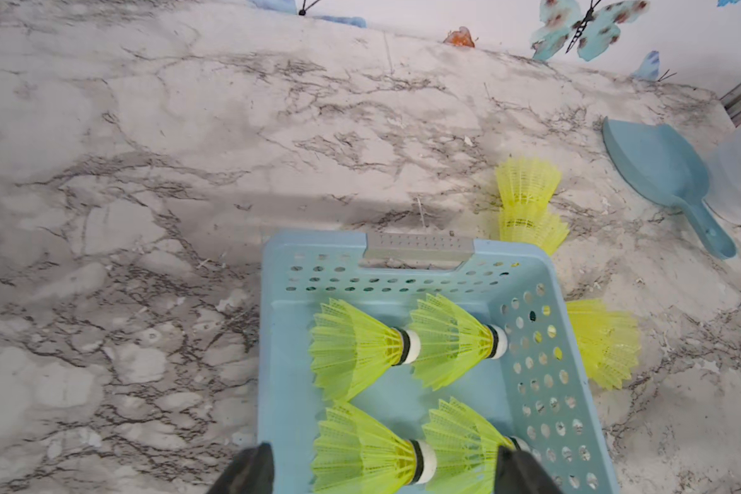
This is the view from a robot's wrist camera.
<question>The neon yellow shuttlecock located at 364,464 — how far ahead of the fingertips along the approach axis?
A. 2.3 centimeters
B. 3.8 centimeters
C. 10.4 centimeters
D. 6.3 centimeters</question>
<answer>C</answer>
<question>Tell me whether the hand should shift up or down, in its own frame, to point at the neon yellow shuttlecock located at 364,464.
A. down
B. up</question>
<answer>A</answer>
